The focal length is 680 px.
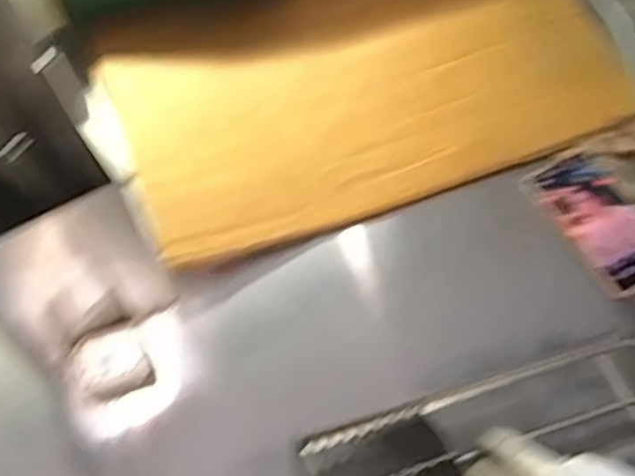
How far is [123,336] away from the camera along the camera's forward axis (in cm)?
63.8

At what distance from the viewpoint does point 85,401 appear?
0.601m

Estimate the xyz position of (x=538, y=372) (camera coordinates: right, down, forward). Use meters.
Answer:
(0.188, 0.116, 0.588)

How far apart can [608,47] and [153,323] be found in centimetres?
62.3

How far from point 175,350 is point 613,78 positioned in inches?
23.30

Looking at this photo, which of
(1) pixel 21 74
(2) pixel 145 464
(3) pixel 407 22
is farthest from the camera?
(3) pixel 407 22

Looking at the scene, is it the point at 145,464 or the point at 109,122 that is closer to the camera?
the point at 145,464

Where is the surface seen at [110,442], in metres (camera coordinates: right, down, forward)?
(-0.187, 0.185, 0.590)

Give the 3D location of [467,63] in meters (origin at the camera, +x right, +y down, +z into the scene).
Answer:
(0.175, -0.205, 0.826)

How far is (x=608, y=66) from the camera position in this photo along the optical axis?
0.833 metres

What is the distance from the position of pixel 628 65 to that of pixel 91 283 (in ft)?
2.148

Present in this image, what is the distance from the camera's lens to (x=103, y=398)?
1.991ft

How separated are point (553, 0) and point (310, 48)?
31.2 centimetres

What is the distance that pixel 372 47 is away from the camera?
2.608ft

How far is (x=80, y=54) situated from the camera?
77.2 centimetres

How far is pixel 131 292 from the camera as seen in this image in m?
0.647

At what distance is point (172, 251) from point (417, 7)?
40.5 cm

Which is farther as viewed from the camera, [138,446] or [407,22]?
[407,22]

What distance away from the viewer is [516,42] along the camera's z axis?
0.841 meters

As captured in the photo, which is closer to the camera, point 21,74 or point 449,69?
point 21,74

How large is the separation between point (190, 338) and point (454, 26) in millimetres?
481

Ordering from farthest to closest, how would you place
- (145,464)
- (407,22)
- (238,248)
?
1. (407,22)
2. (238,248)
3. (145,464)

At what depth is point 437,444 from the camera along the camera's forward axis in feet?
2.141
